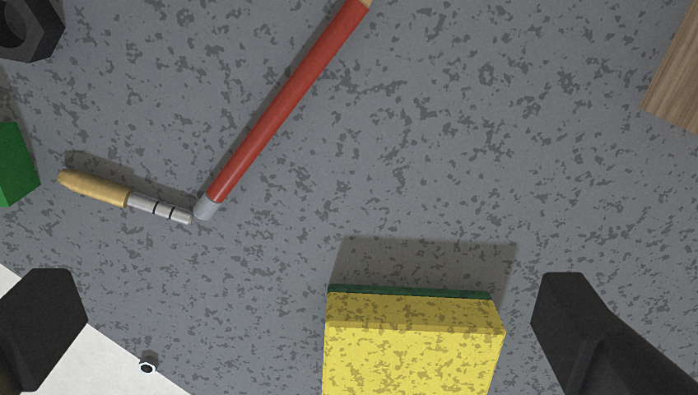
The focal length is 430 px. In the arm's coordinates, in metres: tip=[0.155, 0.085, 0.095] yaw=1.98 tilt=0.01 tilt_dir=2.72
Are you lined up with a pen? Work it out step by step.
Pen: at (283, 104)
Going straight down, the gripper lands at: (327, 140)
Gap right in the image ≈ -0.017 m
Gap up in the image ≈ 0.019 m
Image right, in the arm's axes = (cos(yaw), sin(yaw)) = (cos(1.98), sin(1.98)) = (-0.398, 0.917)
Image up, in the arm's axes = (-sin(yaw), cos(yaw)) = (-0.917, -0.398)
Move = gap right × image right + gap up × image up = -0.017 × (-0.398, 0.917) + 0.019 × (-0.917, -0.398) = (-0.011, -0.023) m
New position = tip + move = (0.155, 0.085) + (-0.011, -0.023) = (0.144, 0.062) m
Length of the move = √((-0.011)² + (-0.023)²) = 0.025 m
Lined up (within 0.02 m)? 0.025 ≥ 0.02, so no
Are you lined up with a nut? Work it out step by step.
Nut: at (39, 31)
Going straight down, the gripper lands at: (327, 140)
Gap right in the image ≈ -0.105 m
Gap up in the image ≈ 0.048 m
Image right, in the arm's axes = (cos(yaw), sin(yaw)) = (cos(1.98), sin(1.98)) = (-0.398, 0.917)
Image up, in the arm's axes = (-sin(yaw), cos(yaw)) = (-0.917, -0.398)
Move = gap right × image right + gap up × image up = -0.105 × (-0.398, 0.917) + 0.048 × (-0.917, -0.398) = (-0.002, -0.115) m
New position = tip + move = (0.155, 0.085) + (-0.002, -0.115) = (0.153, -0.030) m
Length of the move = √((-0.002)² + (-0.115)²) = 0.115 m
Lined up (within 0.02 m)? 0.115 ≥ 0.02, so no
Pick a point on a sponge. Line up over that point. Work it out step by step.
Sponge: at (409, 341)
Going straight down, the gripper lands at: (327, 140)
Gap right in the image ≈ 0.039 m
Gap up in the image ≈ -0.091 m
Image right, in the arm's axes = (cos(yaw), sin(yaw)) = (cos(1.98), sin(1.98)) = (-0.398, 0.917)
Image up, in the arm's axes = (-sin(yaw), cos(yaw)) = (-0.917, -0.398)
Move = gap right × image right + gap up × image up = 0.039 × (-0.398, 0.917) + (-0.091) × (-0.917, -0.398) = (0.068, 0.072) m
New position = tip + move = (0.155, 0.085) + (0.068, 0.072) = (0.223, 0.157) m
Length of the move = √(0.068² + 0.072²) = 0.099 m
Already lined up (within 0.02 m)? 0.099 ≥ 0.02, so no
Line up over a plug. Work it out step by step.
Plug: at (119, 195)
Going straight down, the gripper lands at: (327, 140)
Gap right in the image ≈ -0.094 m
Gap up in the image ≈ -0.023 m
Image right, in the arm's axes = (cos(yaw), sin(yaw)) = (cos(1.98), sin(1.98)) = (-0.398, 0.917)
Image up, in the arm's axes = (-sin(yaw), cos(yaw)) = (-0.917, -0.398)
Move = gap right × image right + gap up × image up = -0.094 × (-0.398, 0.917) + (-0.023) × (-0.917, -0.398) = (0.059, -0.077) m
New position = tip + move = (0.155, 0.085) + (0.059, -0.077) = (0.214, 0.008) m
Length of the move = √(0.059² + (-0.077)²) = 0.097 m
Already lined up (within 0.02 m)? 0.097 ≥ 0.02, so no
